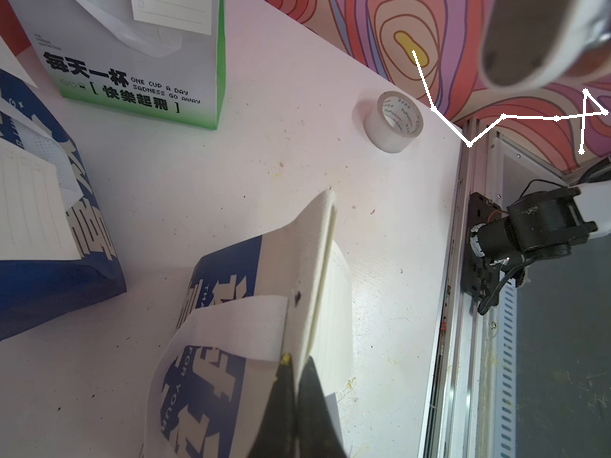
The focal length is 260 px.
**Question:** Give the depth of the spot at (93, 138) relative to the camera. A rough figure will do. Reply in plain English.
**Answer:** The depth is 33cm.

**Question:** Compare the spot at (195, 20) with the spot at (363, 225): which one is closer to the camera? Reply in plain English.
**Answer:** That would be the spot at (195, 20).

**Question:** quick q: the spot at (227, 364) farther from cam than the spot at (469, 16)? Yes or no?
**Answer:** no

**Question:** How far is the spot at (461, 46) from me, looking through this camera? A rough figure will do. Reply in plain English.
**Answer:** Maybe 52cm.

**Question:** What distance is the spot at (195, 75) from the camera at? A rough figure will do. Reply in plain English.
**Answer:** Approximately 30cm.

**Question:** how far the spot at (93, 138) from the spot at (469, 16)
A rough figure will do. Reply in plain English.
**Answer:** 65cm or so.

